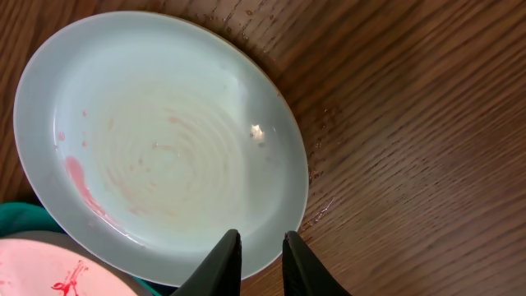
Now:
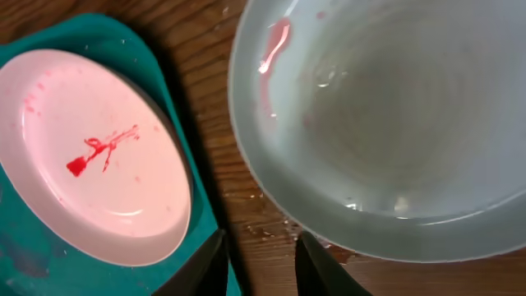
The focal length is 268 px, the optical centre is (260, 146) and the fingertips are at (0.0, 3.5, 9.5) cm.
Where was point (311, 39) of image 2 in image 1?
[92, 159]
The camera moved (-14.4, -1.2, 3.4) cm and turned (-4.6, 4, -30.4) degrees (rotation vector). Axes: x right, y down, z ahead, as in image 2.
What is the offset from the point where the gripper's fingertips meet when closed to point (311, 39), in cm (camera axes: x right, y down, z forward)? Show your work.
Same point in image 1: (92, 159)
Lens distortion: small
With the camera's turn undone = (92, 159) rotated by (4.6, -4, 30.4) degrees = (87, 41)
Disparity in x = 87 - 311 = -224 px
Pixels from centre = 87 - 260 = -173 px
Depth = (focal length · move right - pixels from centre · move ahead) / disparity = (268 · (-14.4) - (-173) · 3.4) / (-224) = (-3859.2 - (-588.2)) / (-224) = -3271 / (-224) = 14.6 cm
Right of the camera = (x - centre x) · depth / focal length = (311 - 260) · 14.6 / 268 = 2.8 cm
Down from the camera = (y - centre y) · depth / focal length = (39 - 146) · 14.6 / 268 = -5.8 cm
From the fingertips = (right, down, depth) - fingertips = (2.8, -5.8, 14.6) - (0.0, 3.5, 9.5) = (2.8, -9.3, 5.1) cm
Between the fingers? no
